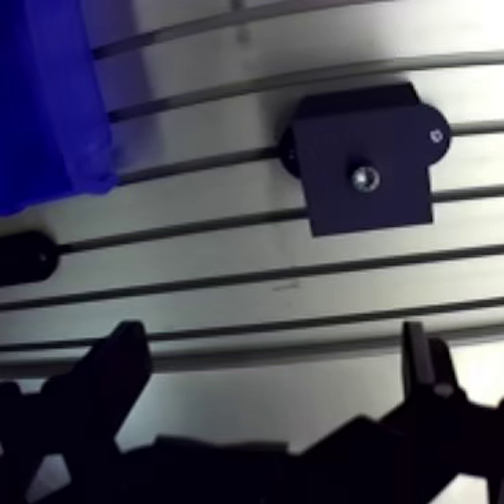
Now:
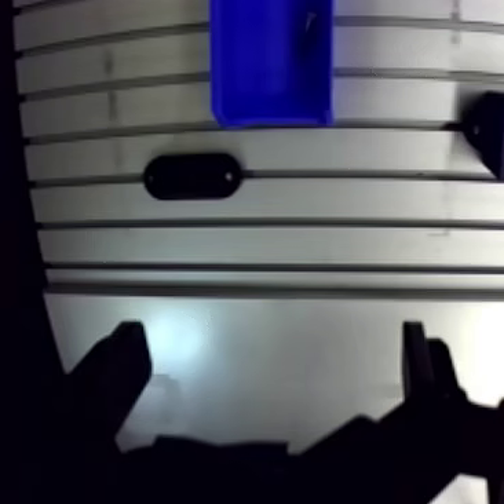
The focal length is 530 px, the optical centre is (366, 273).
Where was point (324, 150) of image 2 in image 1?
[127, 211]
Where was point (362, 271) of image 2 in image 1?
[213, 335]
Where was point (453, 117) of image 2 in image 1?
[266, 141]
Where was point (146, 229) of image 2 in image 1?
out of view
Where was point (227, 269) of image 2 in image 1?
[80, 344]
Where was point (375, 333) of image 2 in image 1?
[245, 399]
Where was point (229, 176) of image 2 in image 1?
[43, 257]
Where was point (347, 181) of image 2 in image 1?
[162, 241]
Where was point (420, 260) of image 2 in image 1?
[273, 317]
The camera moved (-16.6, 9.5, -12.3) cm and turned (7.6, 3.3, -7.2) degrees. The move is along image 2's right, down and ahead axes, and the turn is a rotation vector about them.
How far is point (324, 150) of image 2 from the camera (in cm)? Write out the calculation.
In image 1: (127, 211)
Lens distortion: too large to triangulate
Depth by eye ≈ 50.3 cm
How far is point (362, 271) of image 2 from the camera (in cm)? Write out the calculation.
In image 1: (213, 335)
Lens distortion: too large to triangulate
Depth by eye ≈ 55.5 cm
